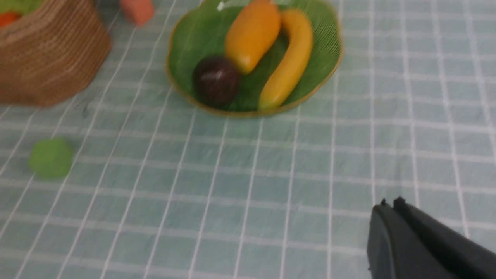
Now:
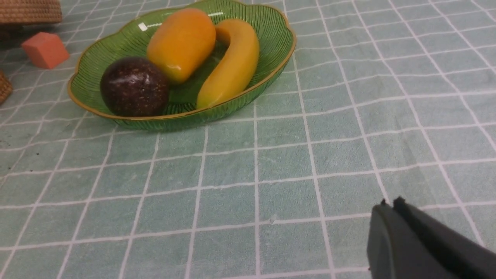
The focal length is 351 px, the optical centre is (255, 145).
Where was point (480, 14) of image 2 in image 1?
out of view
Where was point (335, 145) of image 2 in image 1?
[351, 153]
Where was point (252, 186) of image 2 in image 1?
[288, 178]
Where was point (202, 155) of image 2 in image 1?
[257, 144]
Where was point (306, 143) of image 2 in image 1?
[330, 149]
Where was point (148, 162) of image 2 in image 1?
[219, 143]
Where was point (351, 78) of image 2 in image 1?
[377, 92]
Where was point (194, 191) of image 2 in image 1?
[249, 175]
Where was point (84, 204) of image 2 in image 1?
[176, 170]
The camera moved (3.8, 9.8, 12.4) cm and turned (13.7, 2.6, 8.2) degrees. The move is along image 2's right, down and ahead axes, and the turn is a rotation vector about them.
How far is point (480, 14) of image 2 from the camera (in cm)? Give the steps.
In image 1: out of view, so can't triangulate
Estimated depth ≈ 43.2 cm
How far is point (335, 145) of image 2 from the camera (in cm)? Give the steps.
In image 1: (351, 153)
Lens distortion: small
Corrected for the turn = (351, 153) rotated by (-13.7, -2.6, -8.2) degrees = (343, 225)
Disparity in y = 225 - 145 = 80 px
Pixels from centre = 225 - 145 = 80 px
Depth = (focal length · move down - pixels from centre · move ahead) / disparity = (351 · 9.8 - 80 · 12.4) / 80 = (3439.8 - 992) / 80 = 2447.8 / 80 = 30.6 cm
